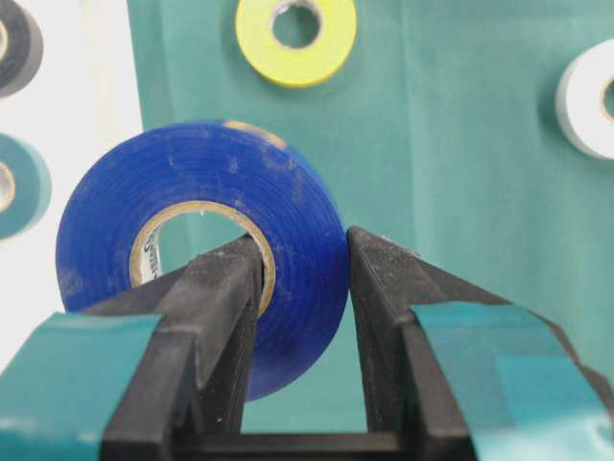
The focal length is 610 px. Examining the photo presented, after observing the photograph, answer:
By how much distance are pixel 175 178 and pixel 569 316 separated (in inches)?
13.88

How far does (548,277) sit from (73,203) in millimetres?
350

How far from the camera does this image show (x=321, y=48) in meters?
0.384

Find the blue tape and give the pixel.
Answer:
(193, 212)

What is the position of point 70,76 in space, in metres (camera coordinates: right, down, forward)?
(-0.151, -0.099, 0.405)

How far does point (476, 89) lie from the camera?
15.84 inches

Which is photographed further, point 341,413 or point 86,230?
point 341,413

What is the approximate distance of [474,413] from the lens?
0.070m

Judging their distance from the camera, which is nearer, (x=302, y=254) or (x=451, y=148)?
(x=302, y=254)

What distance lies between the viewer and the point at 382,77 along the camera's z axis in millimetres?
403

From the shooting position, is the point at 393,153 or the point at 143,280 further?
the point at 393,153

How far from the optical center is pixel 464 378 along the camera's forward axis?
0.250 ft

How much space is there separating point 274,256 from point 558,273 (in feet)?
1.051

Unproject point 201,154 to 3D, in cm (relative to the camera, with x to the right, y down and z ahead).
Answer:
(-2.3, -1.7, 14.4)

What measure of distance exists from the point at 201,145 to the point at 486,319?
79 mm

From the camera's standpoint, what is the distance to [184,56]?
1.324ft

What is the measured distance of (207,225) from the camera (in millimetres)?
412

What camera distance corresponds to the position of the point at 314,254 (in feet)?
0.493
